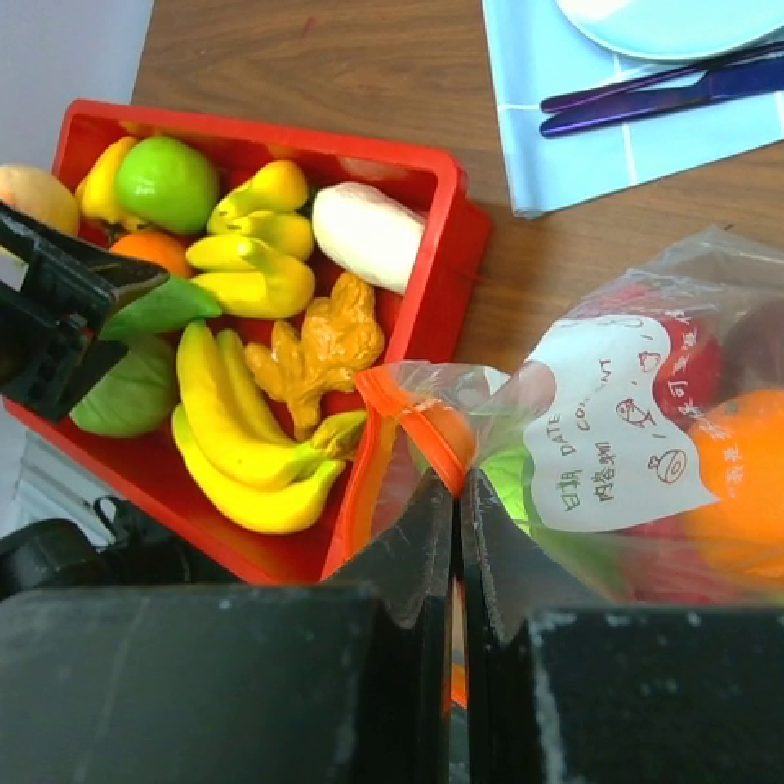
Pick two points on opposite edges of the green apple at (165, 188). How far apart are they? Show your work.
Real size: about 6.7 cm
Endpoints: (149, 221), (187, 146)
Apparent size = sqrt((187 - 149)^2 + (221 - 146)^2) = 84 px
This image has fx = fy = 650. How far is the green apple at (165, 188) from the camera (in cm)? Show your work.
Distance = focal length * real size / apparent size = 650 * 6.7 / 84 = 51.8 cm
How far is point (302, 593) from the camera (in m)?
0.034
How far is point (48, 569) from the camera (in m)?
0.443
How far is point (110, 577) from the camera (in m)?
0.469
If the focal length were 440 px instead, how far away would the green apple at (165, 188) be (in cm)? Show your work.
Distance = focal length * real size / apparent size = 440 * 6.7 / 84 = 35.1 cm
